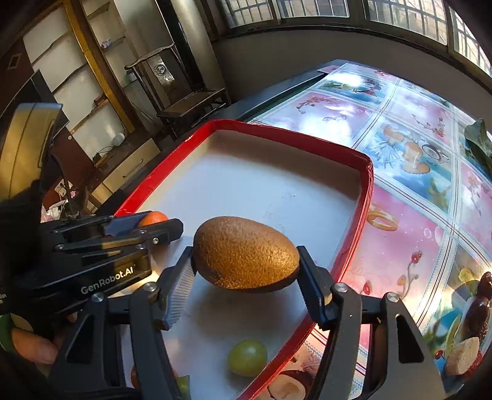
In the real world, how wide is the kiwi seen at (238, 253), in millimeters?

39 mm wide.

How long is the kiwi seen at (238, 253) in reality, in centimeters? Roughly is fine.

Maybe 6 cm.

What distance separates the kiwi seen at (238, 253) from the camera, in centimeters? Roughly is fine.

Close to 9 cm.

